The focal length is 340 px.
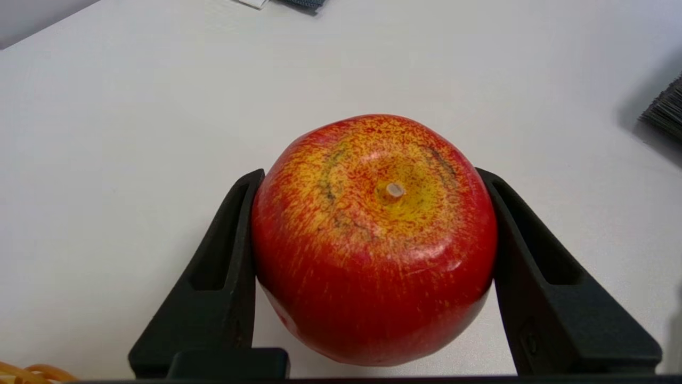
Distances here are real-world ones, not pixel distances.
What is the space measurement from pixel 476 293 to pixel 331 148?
0.051m

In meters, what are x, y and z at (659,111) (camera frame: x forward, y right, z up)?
(0.218, 0.201, 0.055)

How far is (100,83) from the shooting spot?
20.7 cm

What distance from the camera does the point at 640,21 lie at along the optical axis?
0.935ft

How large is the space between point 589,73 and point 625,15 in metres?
0.093

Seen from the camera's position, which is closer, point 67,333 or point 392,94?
point 67,333

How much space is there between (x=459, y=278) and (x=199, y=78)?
204 millimetres

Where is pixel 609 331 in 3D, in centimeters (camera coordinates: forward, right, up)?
(6.5, 5.1, -2.6)

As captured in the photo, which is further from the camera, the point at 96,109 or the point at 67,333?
the point at 96,109

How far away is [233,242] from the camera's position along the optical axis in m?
0.092

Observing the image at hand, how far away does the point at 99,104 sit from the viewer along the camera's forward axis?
20.0cm

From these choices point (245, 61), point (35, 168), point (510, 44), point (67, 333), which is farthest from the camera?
point (510, 44)

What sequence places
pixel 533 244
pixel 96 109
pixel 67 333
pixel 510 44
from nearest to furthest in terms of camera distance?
pixel 533 244
pixel 67 333
pixel 96 109
pixel 510 44

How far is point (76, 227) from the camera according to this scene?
165mm

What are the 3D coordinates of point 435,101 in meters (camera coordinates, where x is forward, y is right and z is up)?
(0.224, 0.058, 0.062)

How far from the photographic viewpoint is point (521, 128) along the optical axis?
0.722 ft

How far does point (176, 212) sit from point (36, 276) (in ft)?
0.208

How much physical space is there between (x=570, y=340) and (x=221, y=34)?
25.6cm

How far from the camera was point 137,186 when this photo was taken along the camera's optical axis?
178mm

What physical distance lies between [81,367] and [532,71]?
309 mm

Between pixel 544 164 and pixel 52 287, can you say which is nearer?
pixel 52 287

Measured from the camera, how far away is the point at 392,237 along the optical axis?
0.252ft

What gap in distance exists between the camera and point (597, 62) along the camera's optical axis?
25.7cm
